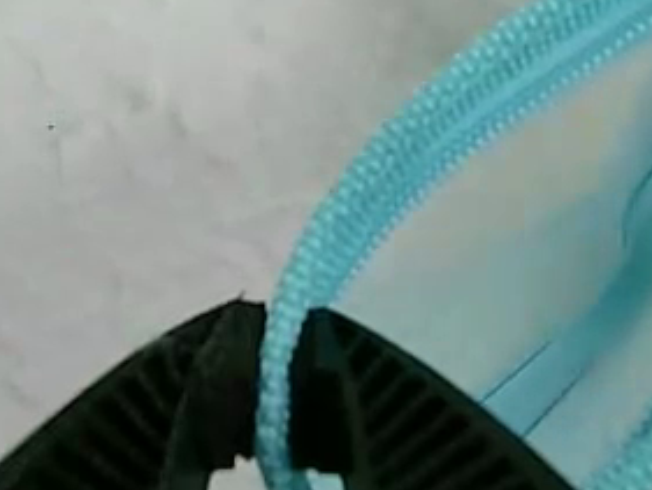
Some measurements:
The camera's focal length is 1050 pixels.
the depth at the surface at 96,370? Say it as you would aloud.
Thirty-one centimetres.
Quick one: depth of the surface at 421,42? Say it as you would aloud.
Thirty-one centimetres.
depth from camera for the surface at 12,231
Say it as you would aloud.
Thirty-two centimetres.
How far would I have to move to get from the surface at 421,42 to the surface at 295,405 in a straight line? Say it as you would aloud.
Twenty-one centimetres.
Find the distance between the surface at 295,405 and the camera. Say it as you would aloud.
Thirteen centimetres.
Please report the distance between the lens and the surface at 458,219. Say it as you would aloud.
Thirty-one centimetres.
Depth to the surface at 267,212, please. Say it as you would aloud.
Thirty-one centimetres.
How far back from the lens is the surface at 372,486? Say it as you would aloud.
Ten centimetres.
